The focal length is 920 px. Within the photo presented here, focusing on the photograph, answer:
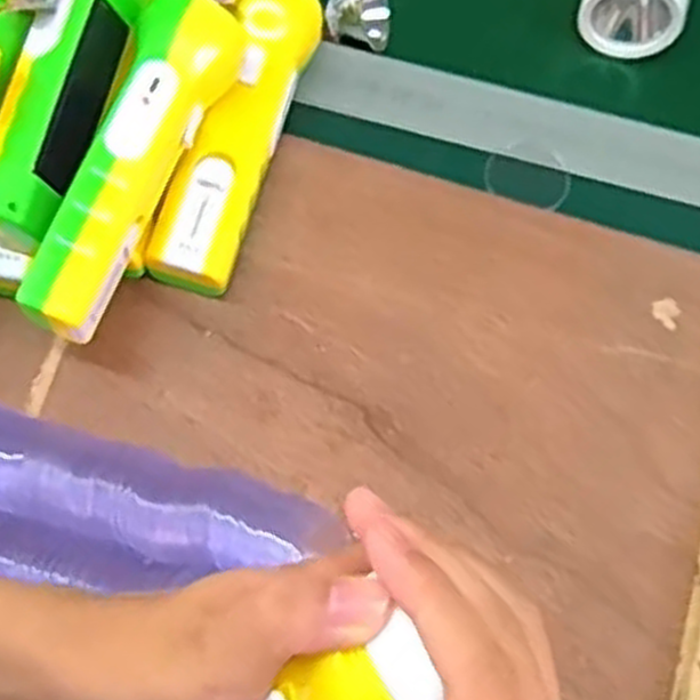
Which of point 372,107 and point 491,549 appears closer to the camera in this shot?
point 491,549

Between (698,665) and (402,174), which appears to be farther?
(402,174)

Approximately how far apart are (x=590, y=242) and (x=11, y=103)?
0.970 feet

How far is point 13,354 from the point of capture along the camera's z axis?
0.441 meters

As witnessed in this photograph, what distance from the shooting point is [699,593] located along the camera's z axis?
0.429 m

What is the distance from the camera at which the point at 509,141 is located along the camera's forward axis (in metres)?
0.513

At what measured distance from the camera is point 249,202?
461 mm

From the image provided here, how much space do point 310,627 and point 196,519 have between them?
0.156 m

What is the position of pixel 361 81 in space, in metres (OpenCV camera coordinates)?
(0.005, -0.148, 0.529)

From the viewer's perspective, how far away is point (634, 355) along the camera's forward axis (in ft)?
1.560

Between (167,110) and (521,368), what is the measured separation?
0.687 feet

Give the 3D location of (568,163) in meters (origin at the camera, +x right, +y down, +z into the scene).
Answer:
(0.113, -0.097, 0.511)

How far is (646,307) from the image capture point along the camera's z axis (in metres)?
0.487

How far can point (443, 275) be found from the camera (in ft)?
1.568

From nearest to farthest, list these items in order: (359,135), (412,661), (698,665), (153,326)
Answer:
(412,661), (698,665), (153,326), (359,135)

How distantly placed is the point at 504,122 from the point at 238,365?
199 millimetres

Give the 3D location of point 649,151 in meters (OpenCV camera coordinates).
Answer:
(0.157, -0.104, 0.519)

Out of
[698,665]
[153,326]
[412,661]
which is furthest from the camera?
[153,326]

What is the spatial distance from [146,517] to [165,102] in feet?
0.605

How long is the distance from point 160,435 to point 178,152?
13.4 cm

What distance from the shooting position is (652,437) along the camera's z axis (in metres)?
0.461

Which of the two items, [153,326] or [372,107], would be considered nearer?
[153,326]

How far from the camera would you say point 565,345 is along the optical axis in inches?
18.63
